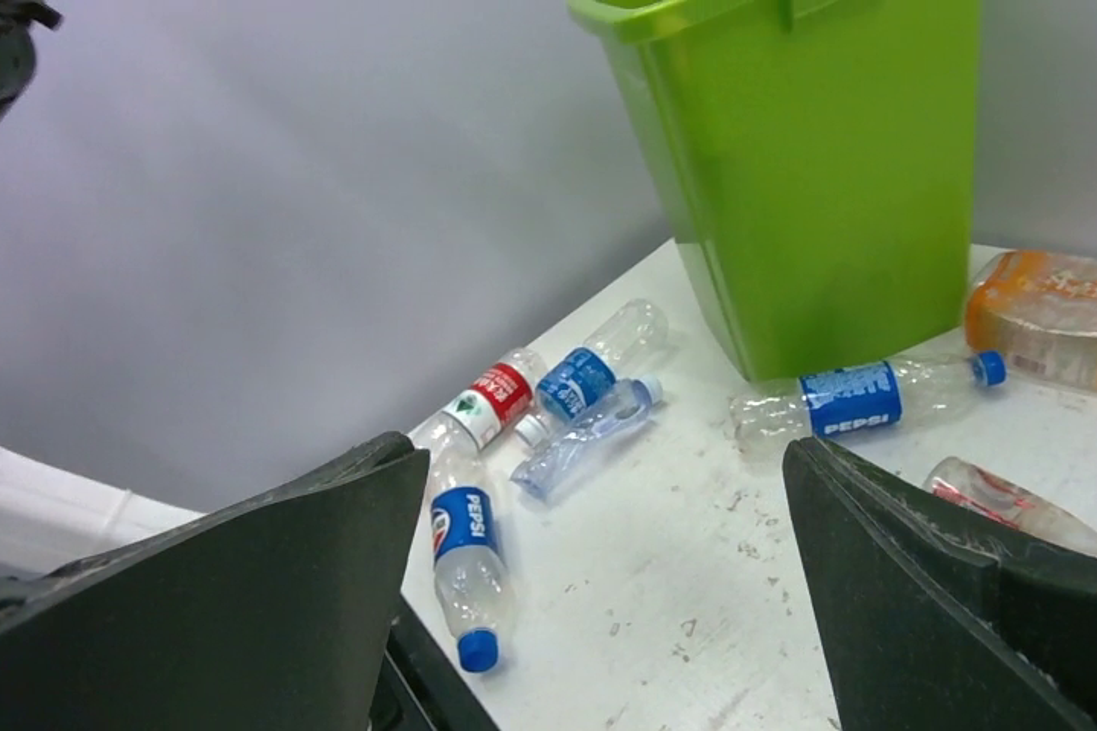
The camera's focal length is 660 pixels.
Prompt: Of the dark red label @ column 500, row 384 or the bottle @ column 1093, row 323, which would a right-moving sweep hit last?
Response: The bottle

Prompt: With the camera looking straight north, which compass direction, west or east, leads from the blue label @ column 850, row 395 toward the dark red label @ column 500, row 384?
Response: West

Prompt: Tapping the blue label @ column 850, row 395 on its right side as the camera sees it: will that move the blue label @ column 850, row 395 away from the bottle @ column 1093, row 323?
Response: Yes

